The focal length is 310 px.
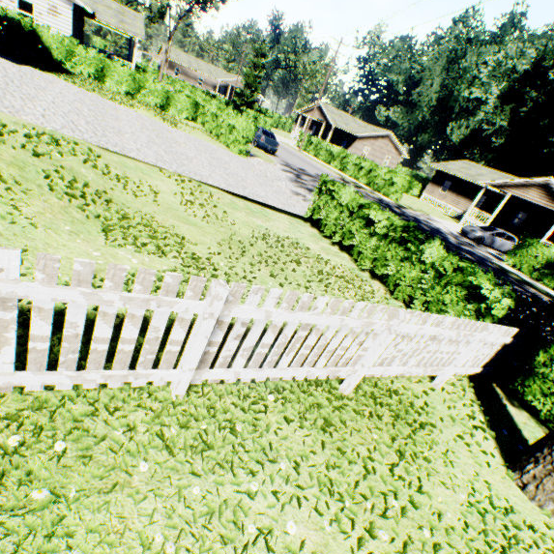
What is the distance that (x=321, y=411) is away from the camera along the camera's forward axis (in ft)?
12.5

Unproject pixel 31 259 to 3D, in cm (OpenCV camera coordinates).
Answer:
(-293, -21, 362)

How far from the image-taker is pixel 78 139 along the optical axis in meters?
8.37

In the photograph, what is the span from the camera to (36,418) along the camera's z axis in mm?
2257

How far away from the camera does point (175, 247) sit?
5.67 meters

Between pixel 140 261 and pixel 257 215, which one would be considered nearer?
pixel 140 261

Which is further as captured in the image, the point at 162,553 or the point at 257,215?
the point at 257,215

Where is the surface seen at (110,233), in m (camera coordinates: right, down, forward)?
(-2.64, -0.69, 4.86)

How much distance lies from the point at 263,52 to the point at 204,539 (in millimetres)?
65958

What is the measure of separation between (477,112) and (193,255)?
83.8m

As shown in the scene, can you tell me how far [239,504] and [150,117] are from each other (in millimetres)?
19597

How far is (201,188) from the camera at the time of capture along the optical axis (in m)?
9.64

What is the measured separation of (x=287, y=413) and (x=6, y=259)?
2.95 m

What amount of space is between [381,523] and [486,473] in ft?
7.94

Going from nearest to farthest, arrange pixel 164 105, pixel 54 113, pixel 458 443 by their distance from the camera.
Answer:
pixel 458 443 → pixel 54 113 → pixel 164 105

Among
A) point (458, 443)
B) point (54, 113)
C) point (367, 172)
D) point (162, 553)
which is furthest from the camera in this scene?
point (367, 172)

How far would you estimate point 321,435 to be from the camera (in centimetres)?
347

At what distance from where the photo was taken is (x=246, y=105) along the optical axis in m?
56.5

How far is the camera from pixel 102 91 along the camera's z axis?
17401mm

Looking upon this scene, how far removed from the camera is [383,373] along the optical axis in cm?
456

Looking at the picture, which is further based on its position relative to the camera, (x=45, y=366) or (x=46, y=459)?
(x=45, y=366)

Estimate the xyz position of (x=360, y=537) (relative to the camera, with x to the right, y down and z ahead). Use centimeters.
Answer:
(73, 231, 269)

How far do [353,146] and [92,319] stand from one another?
51927 mm
